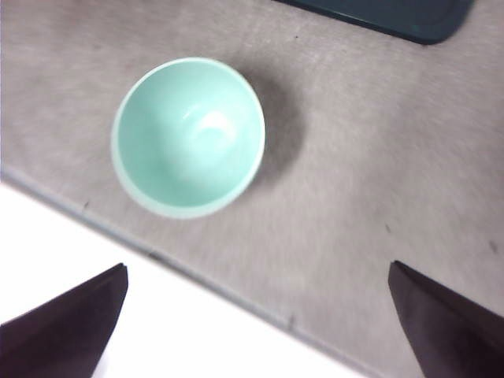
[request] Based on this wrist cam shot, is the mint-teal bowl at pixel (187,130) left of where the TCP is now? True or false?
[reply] true
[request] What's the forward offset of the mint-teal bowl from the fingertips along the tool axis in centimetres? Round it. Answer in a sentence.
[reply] For the fingertips to be even with the mint-teal bowl, the arm must advance 22 cm.
